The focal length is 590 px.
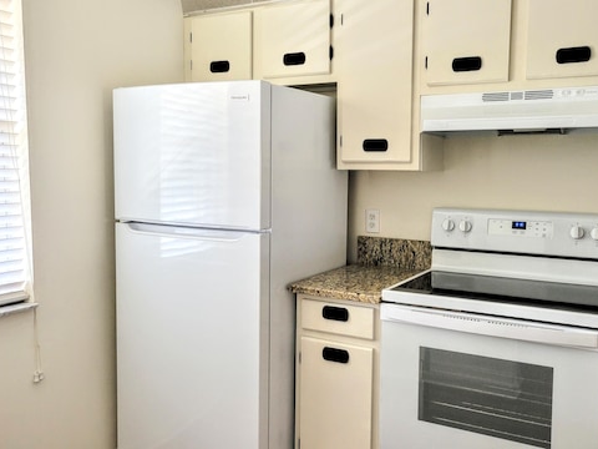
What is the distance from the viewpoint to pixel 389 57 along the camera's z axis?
2329 millimetres

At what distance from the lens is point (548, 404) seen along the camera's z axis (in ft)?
5.96

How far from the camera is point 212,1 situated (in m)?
2.70

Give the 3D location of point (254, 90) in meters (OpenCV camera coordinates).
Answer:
(-0.15, -0.46, 2.05)

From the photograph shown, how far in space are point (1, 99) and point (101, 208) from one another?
0.58m

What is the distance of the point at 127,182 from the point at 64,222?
28cm

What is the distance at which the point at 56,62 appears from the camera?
2247 millimetres

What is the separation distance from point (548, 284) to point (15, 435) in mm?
2052

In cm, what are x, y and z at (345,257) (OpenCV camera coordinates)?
(22, 15, 272)

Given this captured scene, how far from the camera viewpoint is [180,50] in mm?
2793

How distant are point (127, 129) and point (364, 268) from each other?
115 cm

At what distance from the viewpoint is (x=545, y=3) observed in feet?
6.58

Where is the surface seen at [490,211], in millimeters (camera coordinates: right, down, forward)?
(790, -54, 2386)

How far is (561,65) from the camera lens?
6.56 ft

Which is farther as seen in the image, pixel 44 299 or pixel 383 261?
pixel 383 261

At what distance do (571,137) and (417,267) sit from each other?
839mm

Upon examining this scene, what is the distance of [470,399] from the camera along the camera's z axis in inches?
76.7

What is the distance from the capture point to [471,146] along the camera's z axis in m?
2.46

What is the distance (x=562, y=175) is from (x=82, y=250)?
1.94 meters

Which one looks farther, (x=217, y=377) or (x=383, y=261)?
(x=383, y=261)
